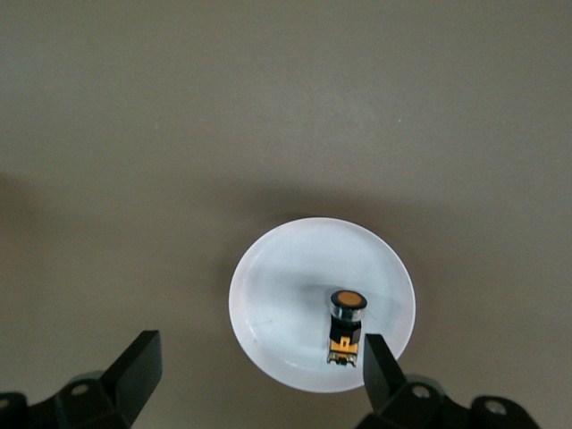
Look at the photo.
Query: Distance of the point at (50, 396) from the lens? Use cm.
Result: The point at (50, 396) sits about 41.8 centimeters away.
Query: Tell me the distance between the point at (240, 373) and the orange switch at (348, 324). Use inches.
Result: It's about 5.6 inches.
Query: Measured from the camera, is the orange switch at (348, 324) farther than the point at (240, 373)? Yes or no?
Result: No
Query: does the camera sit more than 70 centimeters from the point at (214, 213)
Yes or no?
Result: No
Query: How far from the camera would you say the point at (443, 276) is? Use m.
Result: 0.342 meters from the camera.
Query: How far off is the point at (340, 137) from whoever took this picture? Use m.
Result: The camera is 0.333 meters from the point at (340, 137).
